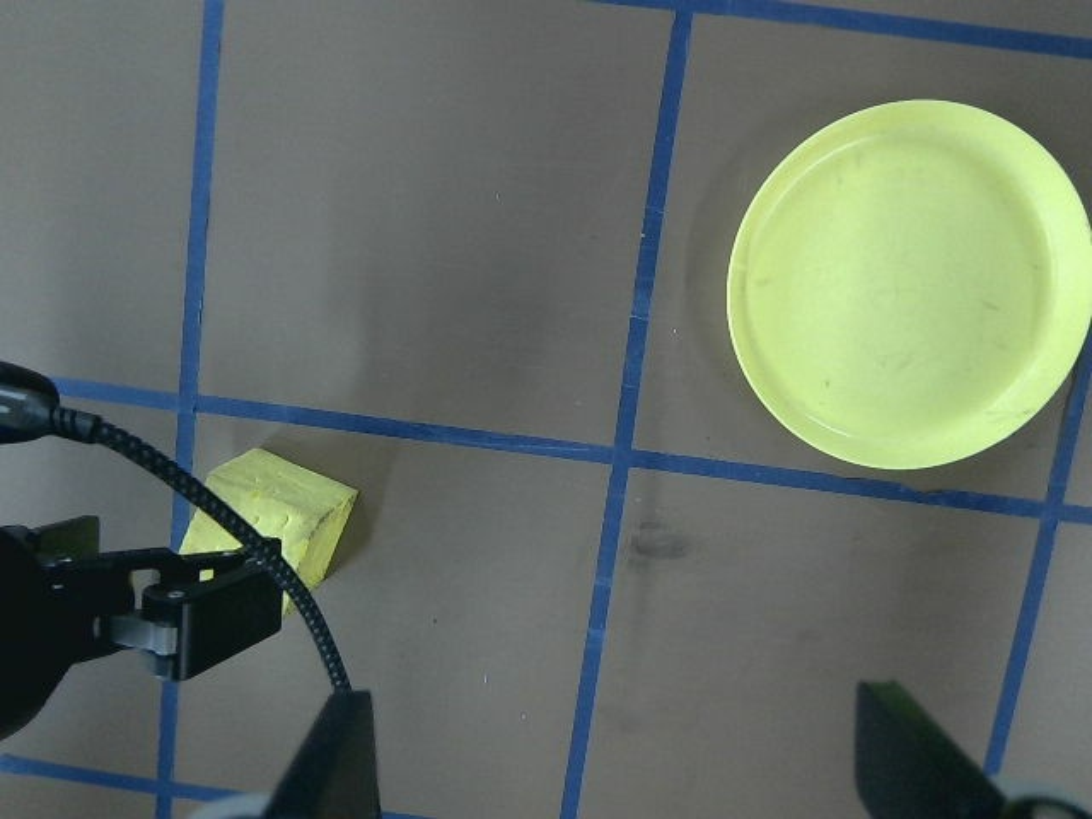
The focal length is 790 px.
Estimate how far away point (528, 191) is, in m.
0.422
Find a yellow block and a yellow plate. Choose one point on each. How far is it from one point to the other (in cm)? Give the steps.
Yellow block: at (294, 504), depth: about 39.9 cm
Yellow plate: at (911, 263), depth: about 41.6 cm
Gap in the image plane: about 34.3 cm
Depth gap = 41.6 - 39.9 = 1.7 cm
Distance = sqrt(gap in the image plane^2 + depth gap^2) = sqrt(34.3^2 + 1.7^2) = 34.3 cm
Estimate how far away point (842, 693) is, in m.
0.458
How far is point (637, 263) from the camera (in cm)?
42.5
